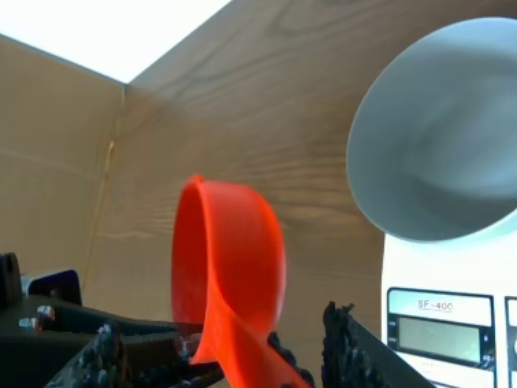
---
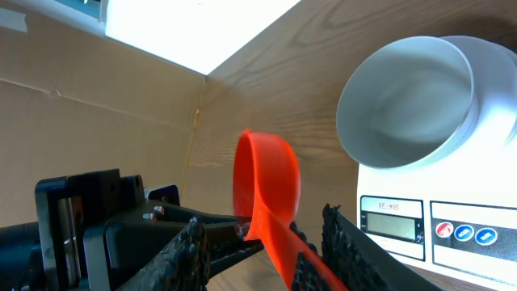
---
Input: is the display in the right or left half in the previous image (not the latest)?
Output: right
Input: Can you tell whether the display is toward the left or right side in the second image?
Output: right
